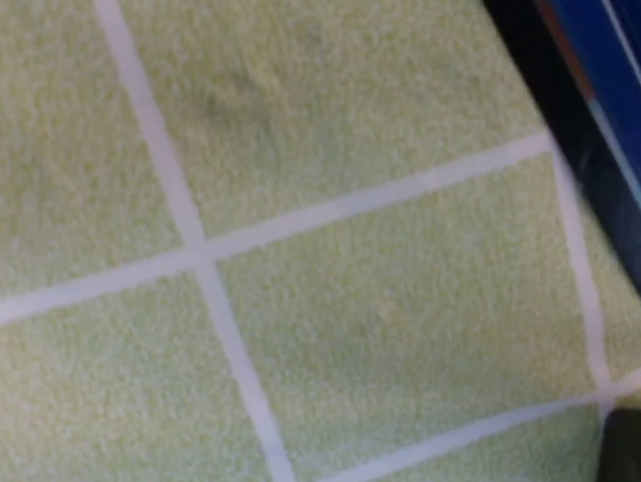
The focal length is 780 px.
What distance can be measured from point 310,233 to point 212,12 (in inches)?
1.30

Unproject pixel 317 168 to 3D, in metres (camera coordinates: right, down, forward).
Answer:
(0.000, -0.010, 0.112)

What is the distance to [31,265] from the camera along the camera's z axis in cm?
11.1

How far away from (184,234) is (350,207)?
0.024 metres

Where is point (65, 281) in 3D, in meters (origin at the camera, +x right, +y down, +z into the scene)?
(-0.036, 0.006, 0.112)

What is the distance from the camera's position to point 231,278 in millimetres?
115

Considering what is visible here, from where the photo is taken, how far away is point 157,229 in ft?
0.366

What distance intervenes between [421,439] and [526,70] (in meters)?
0.060

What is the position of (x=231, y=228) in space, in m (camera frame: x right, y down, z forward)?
(-0.013, -0.002, 0.113)

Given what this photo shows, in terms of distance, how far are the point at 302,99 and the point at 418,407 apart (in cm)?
5.2

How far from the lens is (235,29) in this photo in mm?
106

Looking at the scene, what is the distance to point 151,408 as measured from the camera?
0.119 m

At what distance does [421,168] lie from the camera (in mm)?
114

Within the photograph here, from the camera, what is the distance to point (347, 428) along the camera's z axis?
0.406ft

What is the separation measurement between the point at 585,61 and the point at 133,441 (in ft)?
0.283

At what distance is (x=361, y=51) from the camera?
4.28 inches

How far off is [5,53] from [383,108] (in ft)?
0.164

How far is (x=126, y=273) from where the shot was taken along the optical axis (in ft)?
0.370
